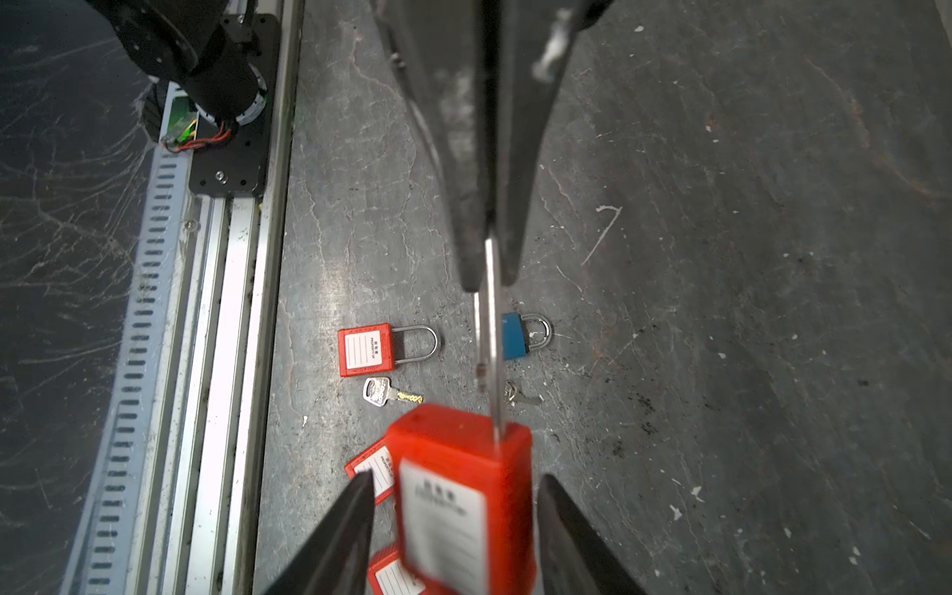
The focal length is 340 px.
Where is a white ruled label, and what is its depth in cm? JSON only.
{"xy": [444, 509], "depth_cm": 8.7}
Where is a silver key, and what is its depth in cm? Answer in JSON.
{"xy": [378, 391], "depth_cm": 29.9}
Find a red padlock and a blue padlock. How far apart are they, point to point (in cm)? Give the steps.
Red padlock: pixel (365, 343), depth ≈ 28.8 cm
Blue padlock: pixel (517, 345), depth ≈ 29.2 cm
Gap across the image ≈ 13.1 cm
Depth gap = 29.2 - 28.8 = 0.4 cm
Straight-line distance = sqrt(gap across the image^2 + depth gap^2) = sqrt(13.1^2 + 0.4^2) = 13.1 cm
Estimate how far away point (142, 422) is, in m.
0.296
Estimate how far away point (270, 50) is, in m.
0.359
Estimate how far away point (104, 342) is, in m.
0.309
